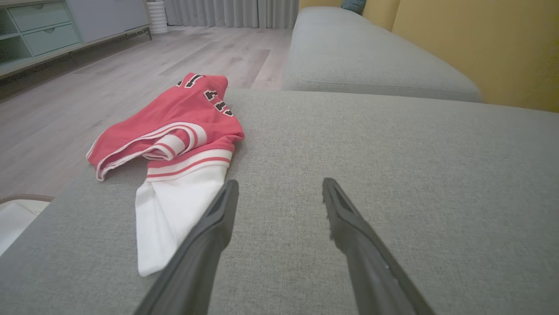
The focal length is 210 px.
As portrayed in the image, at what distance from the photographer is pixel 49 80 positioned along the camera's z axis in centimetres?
148.4

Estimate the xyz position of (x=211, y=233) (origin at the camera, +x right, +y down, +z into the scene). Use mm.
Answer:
(-24, 23, 74)

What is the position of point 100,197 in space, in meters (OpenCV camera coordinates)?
(-0.182, 0.032, 0.211)

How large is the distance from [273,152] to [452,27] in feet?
3.20

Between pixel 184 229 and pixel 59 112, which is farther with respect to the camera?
pixel 59 112

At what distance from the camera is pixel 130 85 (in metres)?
1.40

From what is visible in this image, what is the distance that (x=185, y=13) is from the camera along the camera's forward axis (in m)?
3.19

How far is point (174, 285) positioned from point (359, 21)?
5.512ft

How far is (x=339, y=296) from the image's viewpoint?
0.14 metres

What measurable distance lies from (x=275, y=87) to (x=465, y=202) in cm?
134.6

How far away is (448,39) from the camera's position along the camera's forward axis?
77.8 cm

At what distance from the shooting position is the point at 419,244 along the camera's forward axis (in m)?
0.17

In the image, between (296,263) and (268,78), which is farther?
(268,78)

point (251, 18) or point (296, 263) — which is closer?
point (296, 263)

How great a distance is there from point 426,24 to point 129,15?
2655 mm

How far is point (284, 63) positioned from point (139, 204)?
1.88m

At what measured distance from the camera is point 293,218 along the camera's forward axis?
185 mm

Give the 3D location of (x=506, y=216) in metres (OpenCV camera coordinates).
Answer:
(0.205, 0.045, 0.182)

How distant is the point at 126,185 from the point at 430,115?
0.42 metres

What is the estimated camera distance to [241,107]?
347 mm

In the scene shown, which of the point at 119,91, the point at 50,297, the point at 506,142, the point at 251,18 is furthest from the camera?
the point at 251,18

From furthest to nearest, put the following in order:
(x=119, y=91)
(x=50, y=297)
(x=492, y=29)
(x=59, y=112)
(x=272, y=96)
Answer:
(x=119, y=91)
(x=59, y=112)
(x=492, y=29)
(x=272, y=96)
(x=50, y=297)

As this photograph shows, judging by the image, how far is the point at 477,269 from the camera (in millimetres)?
153
